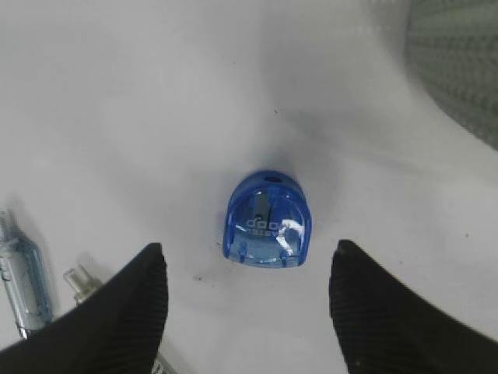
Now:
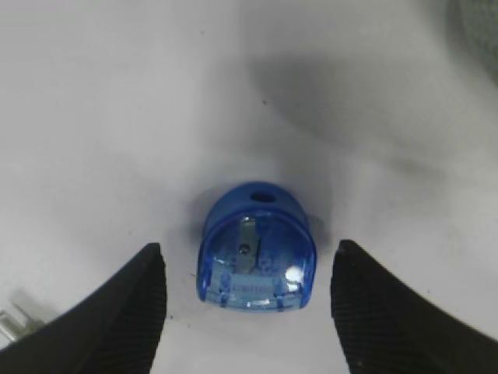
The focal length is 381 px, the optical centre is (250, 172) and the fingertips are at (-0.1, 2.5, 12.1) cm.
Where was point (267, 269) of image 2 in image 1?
[275, 230]
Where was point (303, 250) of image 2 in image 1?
[302, 219]
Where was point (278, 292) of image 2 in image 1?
[283, 254]
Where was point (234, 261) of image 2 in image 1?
[251, 224]
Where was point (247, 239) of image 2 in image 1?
[261, 209]
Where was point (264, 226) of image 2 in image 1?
[273, 198]
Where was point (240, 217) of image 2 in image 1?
[255, 192]
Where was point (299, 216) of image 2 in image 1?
[300, 193]
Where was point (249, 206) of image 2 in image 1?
[262, 184]
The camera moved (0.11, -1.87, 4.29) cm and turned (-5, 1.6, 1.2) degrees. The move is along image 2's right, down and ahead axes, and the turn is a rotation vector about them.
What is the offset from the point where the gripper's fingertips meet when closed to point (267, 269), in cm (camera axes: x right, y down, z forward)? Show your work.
In image 1: (275, 230)
Lens distortion: small
Corrected for the turn = (275, 230) rotated by (5, -1.6, -1.2) degrees = (265, 196)
Disparity in y = 196 − 269 = -73 px
Pixels from centre = 196 − 172 = 24 px
Depth = (focal length × move down − pixels from centre × move ahead) / disparity = (381 × (-1.87) − 24 × 4.29) / (-73) = (-712.47 − 102.96) / (-73) = -815.43 / (-73) = 11.2 cm
Right of the camera = (x − centre x) × depth / focal length = (267 − 250) × 11.2 / 381 = 0.5 cm
Down from the camera = (y − centre y) × depth / focal length = (269 − 172) × 11.2 / 381 = 2.9 cm
From the fingertips = (right, down, depth) − fingertips = (0.5, 2.9, 11.2) − (-0.1, 2.5, 12.1) = (0.6, 0.4, -0.9) cm
Between the fingers? yes
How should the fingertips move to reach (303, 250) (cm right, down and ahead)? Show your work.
In image 1: (302, 219)
Lens distortion: small
Corrected for the turn = (302, 219) rotated by (5, -1.6, -1.2) degrees = (291, 184)
Disparity in y = 184 − 250 = -66 px
Pixels from centre = 184 − 172 = 12 px
Depth = (focal length × move down − pixels from centre × move ahead) / disparity = (381 × (-1.87) − 12 × 4.29) / (-66) = (-712.47 − 51.48) / (-66) = -763.95 / (-66) = 11.6 cm
Right of the camera = (x − centre x) × depth / focal length = (303 − 250) × 11.6 / 381 = 1.6 cm
Down from the camera = (y − centre y) × depth / focal length = (250 − 172) × 11.6 / 381 = 2.4 cm
From the fingertips = (right, down, depth) − fingertips = (1.6, 2.4, 11.6) − (-0.1, 2.5, 12.1) = (1.7, -0.1, -0.5) cm
Between the fingers? yes
